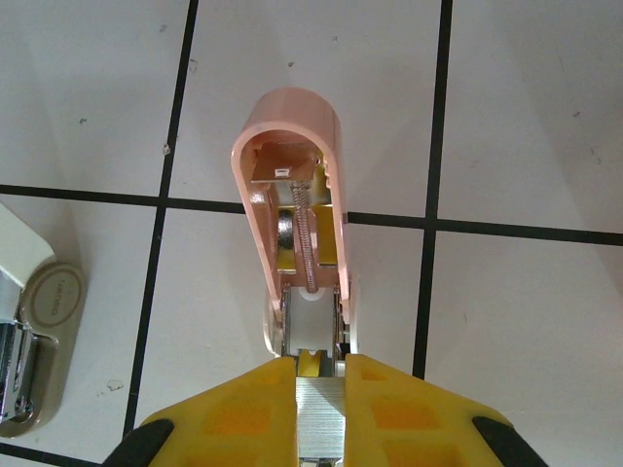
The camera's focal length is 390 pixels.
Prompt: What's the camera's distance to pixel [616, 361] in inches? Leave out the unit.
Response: 4.6

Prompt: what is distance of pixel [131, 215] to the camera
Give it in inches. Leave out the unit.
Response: 5.9

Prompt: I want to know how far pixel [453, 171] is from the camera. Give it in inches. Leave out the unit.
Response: 5.2

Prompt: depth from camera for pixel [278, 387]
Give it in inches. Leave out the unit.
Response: 3.0

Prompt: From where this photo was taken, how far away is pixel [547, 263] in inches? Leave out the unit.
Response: 4.8

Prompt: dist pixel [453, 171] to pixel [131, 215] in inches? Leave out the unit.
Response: 4.8

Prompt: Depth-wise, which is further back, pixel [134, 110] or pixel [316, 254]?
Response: pixel [134, 110]

